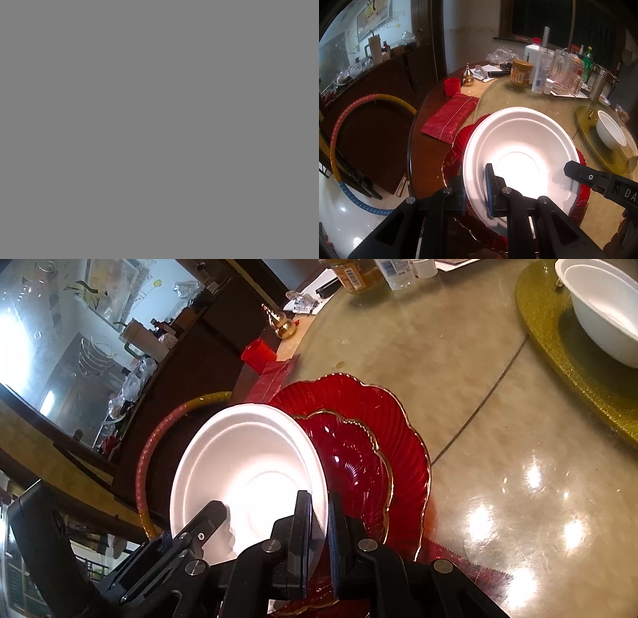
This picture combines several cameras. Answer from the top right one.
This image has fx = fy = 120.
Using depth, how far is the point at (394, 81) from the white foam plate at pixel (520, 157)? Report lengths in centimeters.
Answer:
106.7 cm
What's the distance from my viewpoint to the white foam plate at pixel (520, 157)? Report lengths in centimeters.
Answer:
14.3 cm
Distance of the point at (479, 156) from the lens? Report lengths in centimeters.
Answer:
10.6 cm
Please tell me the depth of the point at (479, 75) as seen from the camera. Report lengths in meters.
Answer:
0.457 m
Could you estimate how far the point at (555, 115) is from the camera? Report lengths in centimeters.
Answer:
32.6 cm
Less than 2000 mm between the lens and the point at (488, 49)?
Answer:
yes
